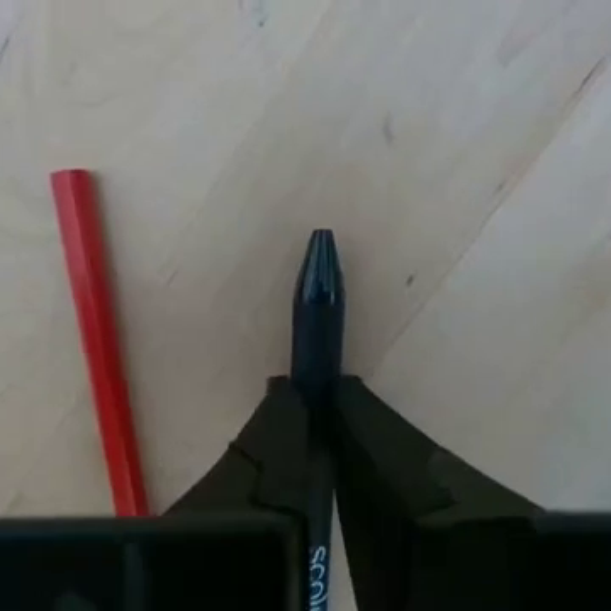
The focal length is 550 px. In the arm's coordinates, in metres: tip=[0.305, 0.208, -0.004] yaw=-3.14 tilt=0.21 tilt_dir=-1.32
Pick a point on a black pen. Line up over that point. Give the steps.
Black pen: at (314, 306)
Where the gripper would land: (319, 400)
Error right in the image ~ -0.002 m
Error up in the image ~ 0.021 m
Image right, in the arm's axes = (cos(yaw), sin(yaw)) = (cos(-3.14), sin(-3.14)) = (-1.000, -0.002)
Image up, in the arm's axes = (-sin(yaw), cos(yaw)) = (0.002, -1.000)
Move = error right * image right + error up * image up = -0.002 * (-1.000, -0.002) + 0.021 * (0.002, -1.000) = (0.002, -0.021) m
New position = tip + move = (0.305, 0.208) + (0.002, -0.021) = (0.307, 0.187) m
Distance to move = sqrt(0.002**2 + (-0.021)**2) = 0.021 m
Lined up before moving (within 0.02 m)? 0.021 >= 0.02, so no
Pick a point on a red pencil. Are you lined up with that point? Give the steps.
Red pencil: at (99, 340)
Where the gripper would land: (319, 400)
Error right in the image ~ -0.044 m
Error up in the image ~ 0.014 m
Image right, in the arm's axes = (cos(yaw), sin(yaw)) = (cos(-3.14), sin(-3.14)) = (-1.000, -0.002)
Image up, in the arm's axes = (-sin(yaw), cos(yaw)) = (0.002, -1.000)
Move = error right * image right + error up * image up = -0.044 * (-1.000, -0.002) + 0.014 * (0.002, -1.000) = (0.044, -0.014) m
New position = tip + move = (0.305, 0.208) + (0.044, -0.014) = (0.349, 0.194) m
Distance to move = sqrt(0.044**2 + (-0.014)**2) = 0.046 m
Lined up (within 0.02 m)? 0.046 >= 0.02, so no
